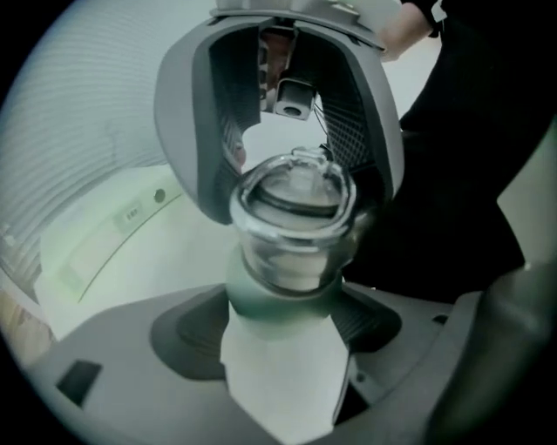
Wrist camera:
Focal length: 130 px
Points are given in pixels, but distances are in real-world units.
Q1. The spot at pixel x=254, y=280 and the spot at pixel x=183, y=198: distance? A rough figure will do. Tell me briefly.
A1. Close to 301 millimetres.

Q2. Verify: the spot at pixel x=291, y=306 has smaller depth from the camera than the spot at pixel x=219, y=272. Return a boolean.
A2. true

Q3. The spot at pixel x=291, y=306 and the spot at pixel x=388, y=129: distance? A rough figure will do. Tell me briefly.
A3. About 92 millimetres.

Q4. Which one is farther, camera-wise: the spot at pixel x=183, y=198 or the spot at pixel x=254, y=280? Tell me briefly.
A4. the spot at pixel x=183, y=198

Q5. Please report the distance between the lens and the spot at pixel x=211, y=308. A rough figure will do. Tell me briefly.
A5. Maybe 49 millimetres.

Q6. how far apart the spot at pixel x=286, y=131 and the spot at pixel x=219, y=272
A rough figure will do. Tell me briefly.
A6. ~824 millimetres

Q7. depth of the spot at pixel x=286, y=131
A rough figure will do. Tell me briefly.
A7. The depth is 690 millimetres.

